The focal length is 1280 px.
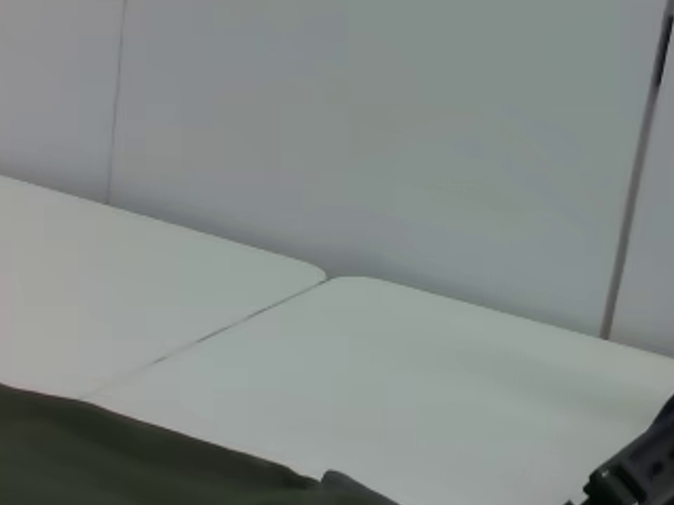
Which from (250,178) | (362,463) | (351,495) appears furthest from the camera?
(250,178)

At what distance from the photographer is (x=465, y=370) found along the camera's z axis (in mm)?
721

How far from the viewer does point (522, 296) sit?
83.7 cm

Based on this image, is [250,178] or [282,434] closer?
[282,434]

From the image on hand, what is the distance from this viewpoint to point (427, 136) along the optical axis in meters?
0.841

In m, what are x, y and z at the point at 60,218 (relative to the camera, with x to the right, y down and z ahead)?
(-0.192, -0.024, 0.892)

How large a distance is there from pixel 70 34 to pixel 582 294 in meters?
0.413

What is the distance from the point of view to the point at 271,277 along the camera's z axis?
0.833 metres

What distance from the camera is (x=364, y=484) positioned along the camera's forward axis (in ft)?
1.857

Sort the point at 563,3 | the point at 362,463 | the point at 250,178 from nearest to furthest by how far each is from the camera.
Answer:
the point at 362,463 → the point at 563,3 → the point at 250,178

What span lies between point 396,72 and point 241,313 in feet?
0.655

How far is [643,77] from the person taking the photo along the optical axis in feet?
2.551

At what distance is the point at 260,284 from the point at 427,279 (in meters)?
0.117

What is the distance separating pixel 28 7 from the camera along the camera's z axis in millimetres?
947

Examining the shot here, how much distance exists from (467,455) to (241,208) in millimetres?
349

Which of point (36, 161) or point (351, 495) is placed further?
point (36, 161)

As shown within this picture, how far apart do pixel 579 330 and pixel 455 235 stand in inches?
3.98

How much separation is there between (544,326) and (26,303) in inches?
12.59

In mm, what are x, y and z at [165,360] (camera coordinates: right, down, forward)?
(-89, 56, 670)

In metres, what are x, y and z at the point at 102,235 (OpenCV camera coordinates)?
(-0.158, -0.011, 0.869)

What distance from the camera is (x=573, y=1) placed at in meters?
0.785

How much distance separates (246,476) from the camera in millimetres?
531

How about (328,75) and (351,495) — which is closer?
(351,495)
